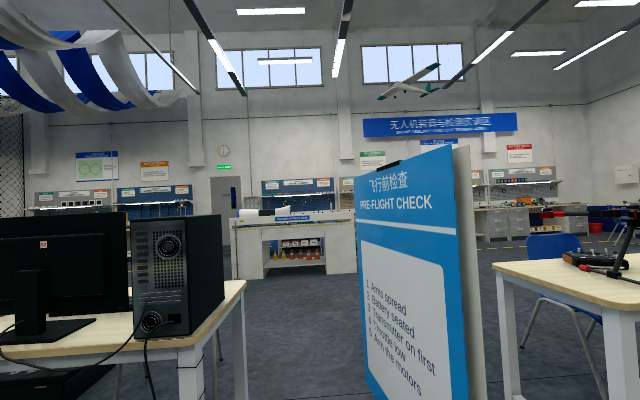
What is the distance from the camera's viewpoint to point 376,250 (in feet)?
3.941

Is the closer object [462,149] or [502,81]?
[462,149]

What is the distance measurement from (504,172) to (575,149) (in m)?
2.168

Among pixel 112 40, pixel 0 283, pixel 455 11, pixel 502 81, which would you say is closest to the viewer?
pixel 0 283

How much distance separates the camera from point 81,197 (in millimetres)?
6461

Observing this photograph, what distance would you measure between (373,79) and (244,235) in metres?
5.472

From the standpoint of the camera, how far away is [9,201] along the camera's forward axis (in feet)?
21.019

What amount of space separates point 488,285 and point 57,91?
7.732 meters

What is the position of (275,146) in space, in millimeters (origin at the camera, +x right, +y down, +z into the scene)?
(-1186, -1426, 6702)

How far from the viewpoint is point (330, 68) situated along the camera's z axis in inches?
268.46

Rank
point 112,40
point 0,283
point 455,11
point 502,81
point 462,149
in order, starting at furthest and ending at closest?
point 502,81
point 455,11
point 112,40
point 0,283
point 462,149

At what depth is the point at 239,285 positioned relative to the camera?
116.7cm

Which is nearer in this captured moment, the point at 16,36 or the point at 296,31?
the point at 16,36

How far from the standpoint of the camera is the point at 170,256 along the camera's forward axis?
2.310 feet

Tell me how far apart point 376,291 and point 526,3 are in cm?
888.4

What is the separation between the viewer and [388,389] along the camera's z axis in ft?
3.763

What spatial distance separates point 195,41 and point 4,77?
3.725m

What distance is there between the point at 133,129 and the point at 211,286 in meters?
7.591

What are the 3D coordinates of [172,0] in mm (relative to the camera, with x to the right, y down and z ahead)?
(-3314, -4482, 5649)

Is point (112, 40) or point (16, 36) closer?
point (16, 36)

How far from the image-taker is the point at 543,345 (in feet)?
5.985

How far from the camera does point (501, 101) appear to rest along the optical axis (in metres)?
6.974

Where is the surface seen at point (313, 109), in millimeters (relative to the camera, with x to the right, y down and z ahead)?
(-175, -2437, 6769)
